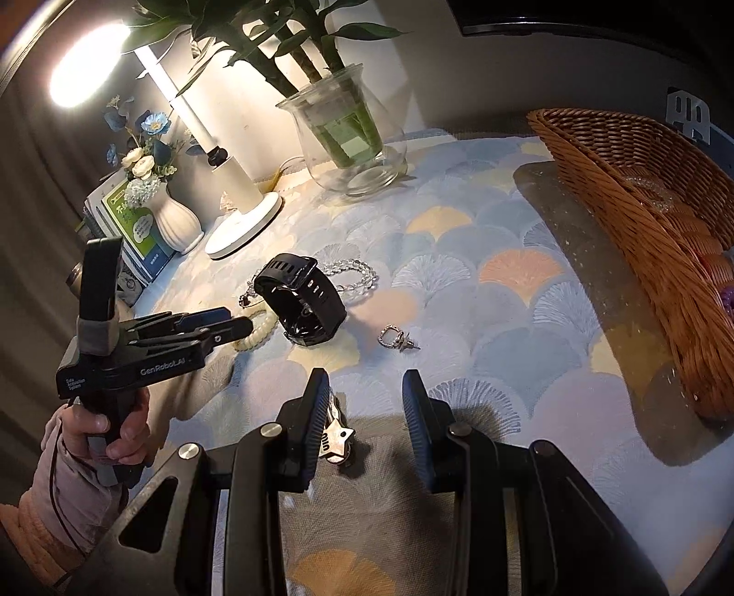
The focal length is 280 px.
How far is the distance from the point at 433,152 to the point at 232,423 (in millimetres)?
379

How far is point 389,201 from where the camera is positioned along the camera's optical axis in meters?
0.30

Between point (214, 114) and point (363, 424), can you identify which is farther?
point (214, 114)

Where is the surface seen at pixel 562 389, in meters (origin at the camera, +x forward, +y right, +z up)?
(0.111, 0.098, -0.042)

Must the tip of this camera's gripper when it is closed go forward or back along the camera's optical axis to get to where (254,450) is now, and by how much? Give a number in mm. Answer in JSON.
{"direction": "back", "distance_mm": 62}

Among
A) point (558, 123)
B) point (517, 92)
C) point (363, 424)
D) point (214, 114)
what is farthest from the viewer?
point (214, 114)

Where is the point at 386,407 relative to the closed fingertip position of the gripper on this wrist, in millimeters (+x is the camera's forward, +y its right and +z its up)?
(18, 10, -20)

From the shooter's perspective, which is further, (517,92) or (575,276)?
(517,92)

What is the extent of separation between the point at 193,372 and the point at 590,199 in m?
0.39

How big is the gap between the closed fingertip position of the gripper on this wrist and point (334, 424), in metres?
0.04

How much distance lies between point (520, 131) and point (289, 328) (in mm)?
369

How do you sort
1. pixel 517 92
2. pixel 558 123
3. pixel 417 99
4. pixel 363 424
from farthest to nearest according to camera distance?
pixel 417 99 → pixel 517 92 → pixel 558 123 → pixel 363 424

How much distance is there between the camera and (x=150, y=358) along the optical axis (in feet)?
0.47

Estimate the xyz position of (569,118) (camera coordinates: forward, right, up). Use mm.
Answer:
(168, 192, 175)

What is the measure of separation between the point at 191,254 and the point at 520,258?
58.8 cm

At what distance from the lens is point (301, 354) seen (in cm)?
20.0

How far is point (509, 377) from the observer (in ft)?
0.42

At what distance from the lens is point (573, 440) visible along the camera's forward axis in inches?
3.65

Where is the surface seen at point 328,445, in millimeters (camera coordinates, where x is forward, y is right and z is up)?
(133, -19, -73)

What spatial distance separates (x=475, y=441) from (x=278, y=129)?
0.53 m

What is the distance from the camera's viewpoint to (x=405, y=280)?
206 millimetres

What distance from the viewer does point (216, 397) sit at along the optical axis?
0.20m

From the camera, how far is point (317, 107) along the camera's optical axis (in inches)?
9.78

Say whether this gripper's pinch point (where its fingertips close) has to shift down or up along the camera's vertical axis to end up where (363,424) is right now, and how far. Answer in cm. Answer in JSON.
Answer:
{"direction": "down", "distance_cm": 2.9}

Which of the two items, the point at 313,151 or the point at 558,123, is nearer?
the point at 558,123

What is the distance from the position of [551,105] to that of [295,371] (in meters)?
0.46

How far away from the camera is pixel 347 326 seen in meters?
0.20
